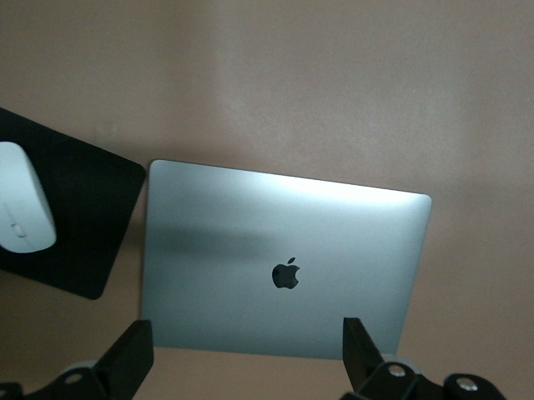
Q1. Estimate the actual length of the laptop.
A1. About 30.3 cm

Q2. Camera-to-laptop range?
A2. About 35.3 cm

